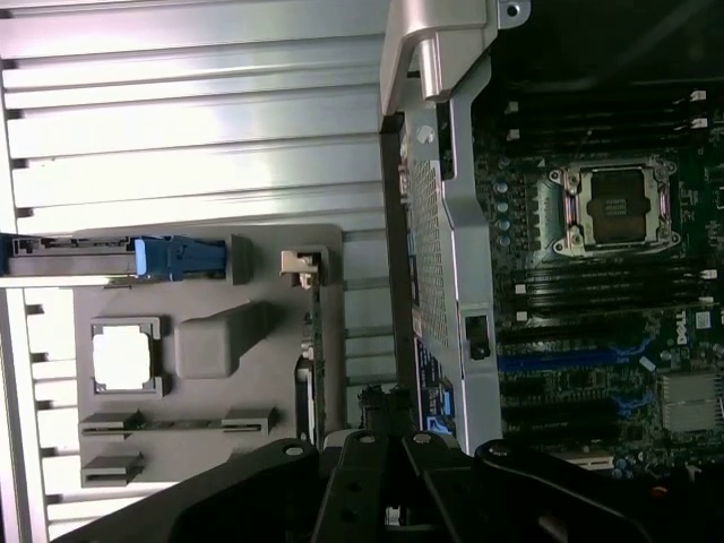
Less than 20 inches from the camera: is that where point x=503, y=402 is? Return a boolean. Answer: true
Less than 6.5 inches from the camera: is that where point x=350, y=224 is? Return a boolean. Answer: false
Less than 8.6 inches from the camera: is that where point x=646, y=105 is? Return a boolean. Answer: false
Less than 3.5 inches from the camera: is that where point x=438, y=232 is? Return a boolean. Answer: false
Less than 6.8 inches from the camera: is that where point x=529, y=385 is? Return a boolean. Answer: false
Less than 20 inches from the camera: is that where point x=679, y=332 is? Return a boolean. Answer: true
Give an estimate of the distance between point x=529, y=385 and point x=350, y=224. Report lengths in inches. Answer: It comes to 7.5 inches.
